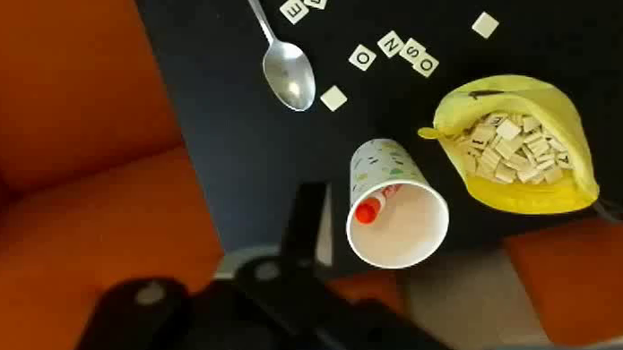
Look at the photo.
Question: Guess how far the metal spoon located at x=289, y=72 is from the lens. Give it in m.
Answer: 0.595

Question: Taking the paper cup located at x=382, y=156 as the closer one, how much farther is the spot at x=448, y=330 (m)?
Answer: 0.199

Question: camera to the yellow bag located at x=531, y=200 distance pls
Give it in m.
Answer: 0.647

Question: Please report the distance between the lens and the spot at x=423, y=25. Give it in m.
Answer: 0.590

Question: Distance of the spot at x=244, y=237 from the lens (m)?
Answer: 0.692

